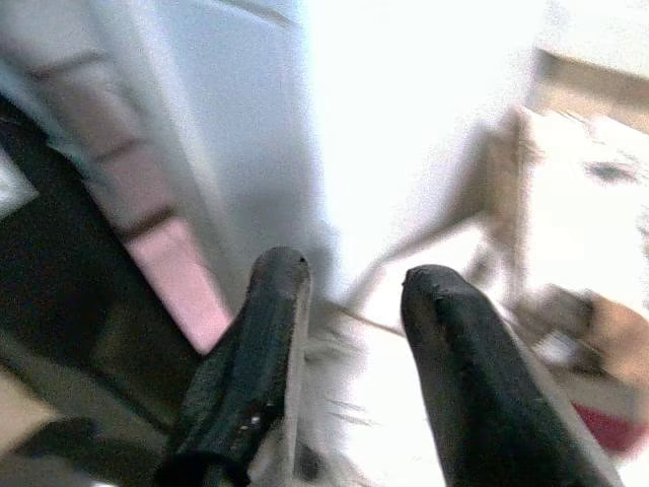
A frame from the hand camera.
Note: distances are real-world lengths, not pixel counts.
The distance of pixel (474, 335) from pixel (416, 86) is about 0.157 m.
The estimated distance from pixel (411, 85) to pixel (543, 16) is 0.116 m.
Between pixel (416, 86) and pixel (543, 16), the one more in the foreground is pixel (416, 86).
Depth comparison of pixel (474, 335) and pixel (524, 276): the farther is pixel (524, 276).
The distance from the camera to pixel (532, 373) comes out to 0.061 m.
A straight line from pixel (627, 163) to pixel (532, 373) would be 0.206 m long.
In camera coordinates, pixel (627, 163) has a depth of 0.211 m.
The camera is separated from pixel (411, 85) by 0.191 m.
